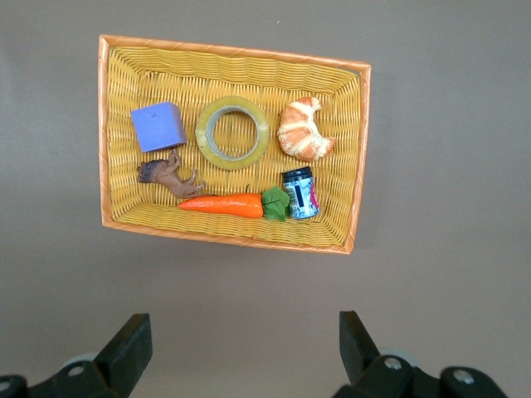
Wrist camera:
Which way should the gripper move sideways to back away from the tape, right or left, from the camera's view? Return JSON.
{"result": "right"}
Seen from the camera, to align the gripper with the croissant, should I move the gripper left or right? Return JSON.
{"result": "right"}
